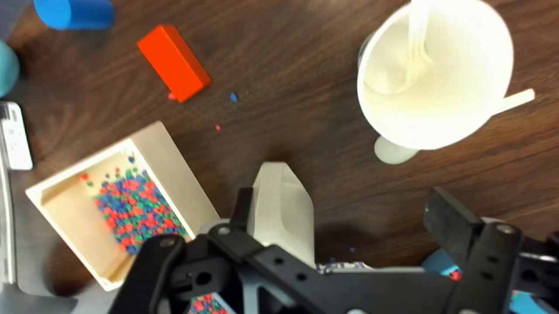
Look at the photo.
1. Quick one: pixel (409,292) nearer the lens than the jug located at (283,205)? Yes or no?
Yes.
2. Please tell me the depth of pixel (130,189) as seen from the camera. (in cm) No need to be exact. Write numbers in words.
Thirty-six centimetres.
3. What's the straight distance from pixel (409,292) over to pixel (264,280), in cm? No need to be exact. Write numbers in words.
Four centimetres.
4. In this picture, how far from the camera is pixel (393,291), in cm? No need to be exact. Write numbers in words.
Nine centimetres.
